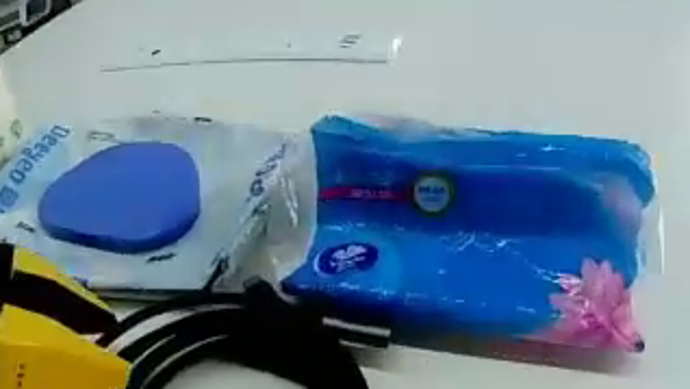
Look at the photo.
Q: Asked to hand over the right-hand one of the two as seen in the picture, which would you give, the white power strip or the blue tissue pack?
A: The blue tissue pack
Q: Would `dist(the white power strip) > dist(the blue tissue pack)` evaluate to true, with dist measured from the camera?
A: Yes
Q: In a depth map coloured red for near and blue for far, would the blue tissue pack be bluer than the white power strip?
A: No
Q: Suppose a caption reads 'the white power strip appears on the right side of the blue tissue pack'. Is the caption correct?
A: No
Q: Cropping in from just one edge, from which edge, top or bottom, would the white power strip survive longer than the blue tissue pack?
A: Bottom
